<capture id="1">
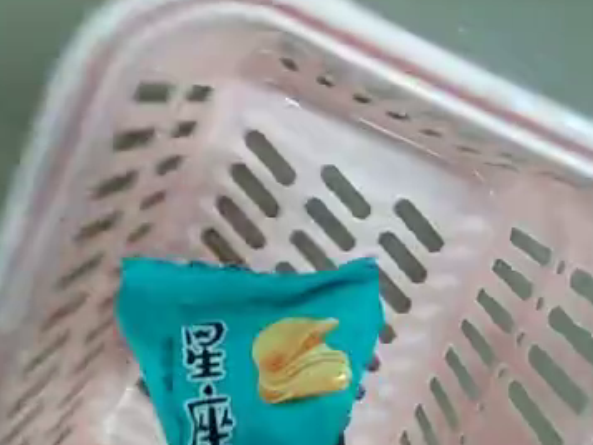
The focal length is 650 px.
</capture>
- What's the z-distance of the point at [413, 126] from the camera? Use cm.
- 29.2 cm
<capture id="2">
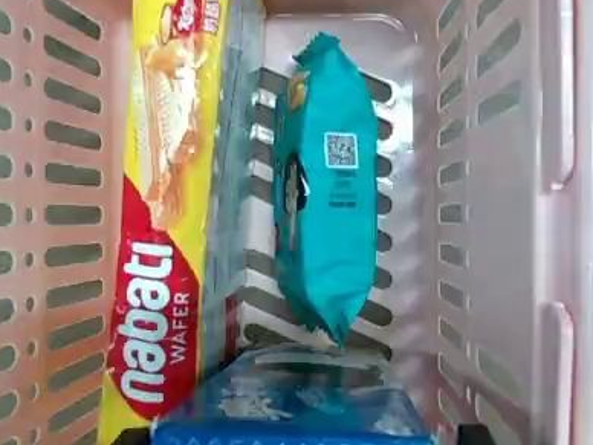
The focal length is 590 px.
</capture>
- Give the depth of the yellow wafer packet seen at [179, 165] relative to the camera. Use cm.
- 19.8 cm
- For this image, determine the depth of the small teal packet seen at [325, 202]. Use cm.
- 24.2 cm
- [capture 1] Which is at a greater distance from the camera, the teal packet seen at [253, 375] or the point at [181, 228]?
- the point at [181, 228]
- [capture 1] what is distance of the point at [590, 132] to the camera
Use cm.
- 16.4 cm
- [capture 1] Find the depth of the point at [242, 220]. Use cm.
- 32.5 cm
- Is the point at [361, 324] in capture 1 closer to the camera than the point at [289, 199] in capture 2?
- yep
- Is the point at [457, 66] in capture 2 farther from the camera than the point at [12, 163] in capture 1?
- nope
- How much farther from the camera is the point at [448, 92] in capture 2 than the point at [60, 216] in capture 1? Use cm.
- 6.5 cm
